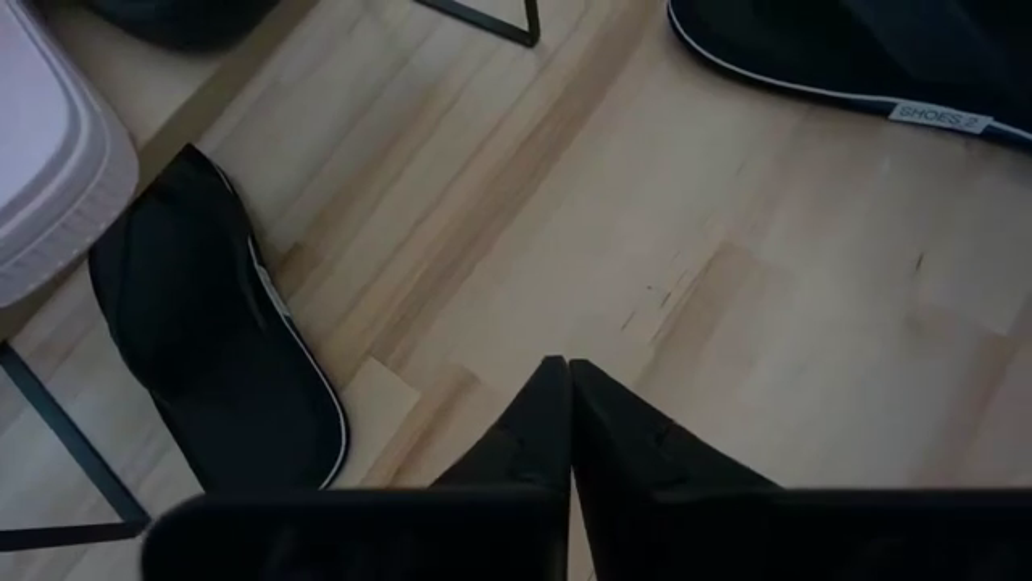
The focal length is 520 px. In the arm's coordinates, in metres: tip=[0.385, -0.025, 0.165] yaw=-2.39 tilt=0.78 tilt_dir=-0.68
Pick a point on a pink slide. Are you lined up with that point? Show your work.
Pink slide: at (66, 146)
Where the gripper would land if lowered vertically: (587, 470)
Error right in the image ≈ -0.146 m
Error up in the image ≈ 0.076 m
Image right, in the arm's axes = (cos(yaw), sin(yaw)) = (cos(-2.39), sin(-2.39)) = (-0.731, -0.683)
Image up, in the arm's axes = (-sin(yaw), cos(yaw)) = (0.683, -0.731)
Move = error right × image right + error up × image up = -0.146 × (-0.731, -0.683) + 0.076 × (0.683, -0.731) = (0.159, 0.044) m
Target = tip + move = (0.385, -0.025) + (0.159, 0.044) = (0.544, 0.019) m
Distance to move = √(0.159² + 0.044²) = 0.165 m
Lined up (within 0.02 m)? 0.165 ≥ 0.02, so no
